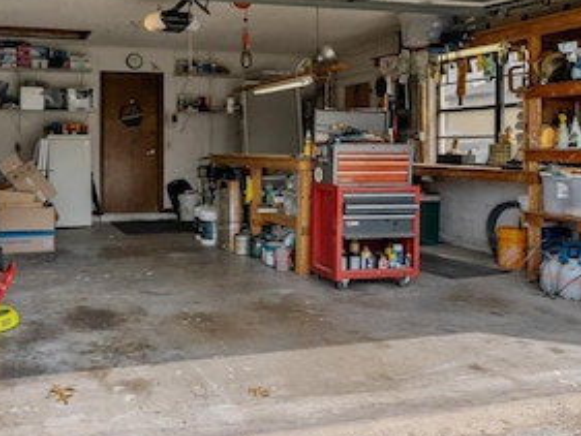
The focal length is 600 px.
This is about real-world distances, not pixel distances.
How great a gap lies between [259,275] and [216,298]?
88 centimetres

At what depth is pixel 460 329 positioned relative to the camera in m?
4.08

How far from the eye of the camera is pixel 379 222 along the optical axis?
16.7 feet

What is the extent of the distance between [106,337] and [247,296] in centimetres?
133

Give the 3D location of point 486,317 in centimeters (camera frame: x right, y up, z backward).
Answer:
(128, -65, -439)

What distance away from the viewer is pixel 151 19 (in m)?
5.16

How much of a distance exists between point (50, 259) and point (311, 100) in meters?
4.43

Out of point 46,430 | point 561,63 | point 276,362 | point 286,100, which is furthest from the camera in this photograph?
point 286,100

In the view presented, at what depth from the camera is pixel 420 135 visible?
281 inches

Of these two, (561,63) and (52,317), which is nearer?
(52,317)

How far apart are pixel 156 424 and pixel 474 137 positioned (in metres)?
5.35

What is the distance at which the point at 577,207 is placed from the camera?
17.1 feet

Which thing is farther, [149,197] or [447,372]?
[149,197]

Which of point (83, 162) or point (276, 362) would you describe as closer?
point (276, 362)

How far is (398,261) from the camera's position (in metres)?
5.20

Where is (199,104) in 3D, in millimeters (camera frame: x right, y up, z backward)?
(-1440, 1784, -9087)

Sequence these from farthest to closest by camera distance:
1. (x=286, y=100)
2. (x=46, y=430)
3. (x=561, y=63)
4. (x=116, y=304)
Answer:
(x=286, y=100) > (x=561, y=63) > (x=116, y=304) > (x=46, y=430)

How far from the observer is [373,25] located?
6995mm

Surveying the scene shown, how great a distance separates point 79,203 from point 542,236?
543 cm

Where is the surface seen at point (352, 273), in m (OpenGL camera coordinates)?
(0.46, -0.43, -4.99)

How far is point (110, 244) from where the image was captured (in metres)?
6.67

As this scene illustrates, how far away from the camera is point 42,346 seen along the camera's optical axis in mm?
3309

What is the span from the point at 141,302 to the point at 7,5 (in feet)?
11.6
